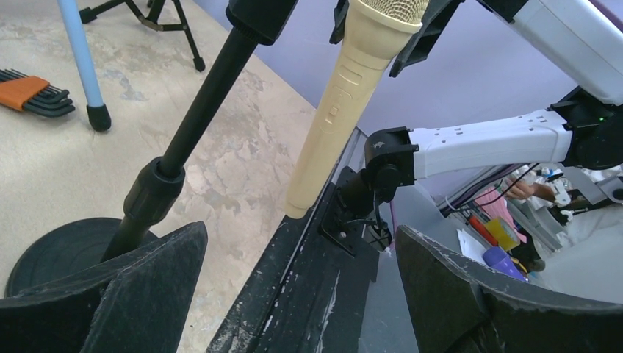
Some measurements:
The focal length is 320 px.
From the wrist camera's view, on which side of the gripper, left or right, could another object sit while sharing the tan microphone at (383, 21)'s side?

right

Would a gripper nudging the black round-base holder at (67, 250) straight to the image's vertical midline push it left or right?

right

